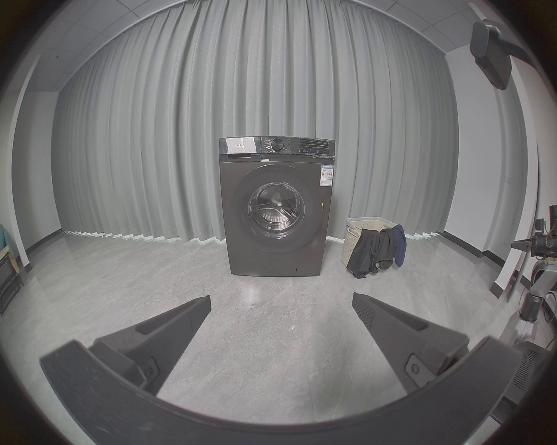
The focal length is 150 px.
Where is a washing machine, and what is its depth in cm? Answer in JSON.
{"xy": [275, 180], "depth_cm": 74.2}
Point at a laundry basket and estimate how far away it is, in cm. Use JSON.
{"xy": [372, 223], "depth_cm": 113.0}
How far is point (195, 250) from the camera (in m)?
1.26
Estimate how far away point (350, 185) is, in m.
1.30
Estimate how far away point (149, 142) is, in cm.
104.7
